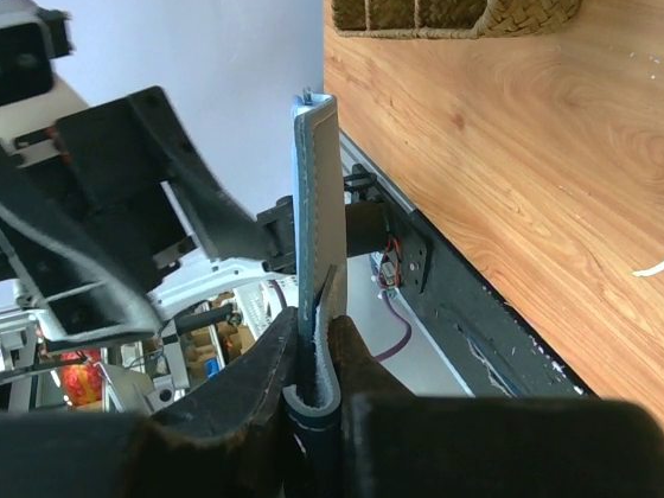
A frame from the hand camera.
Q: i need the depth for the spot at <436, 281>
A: 52.7 cm
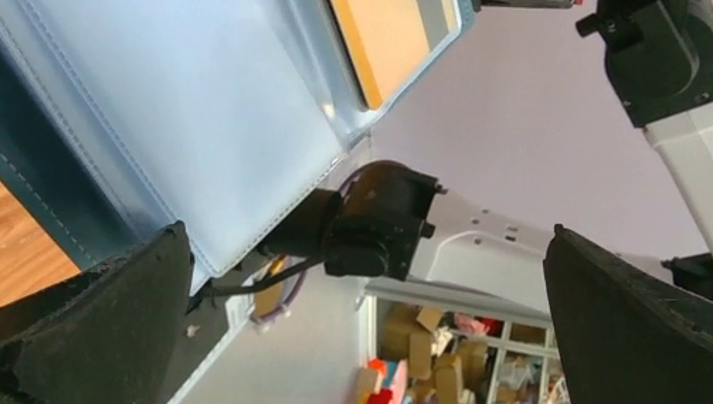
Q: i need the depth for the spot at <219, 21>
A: 13.8 cm
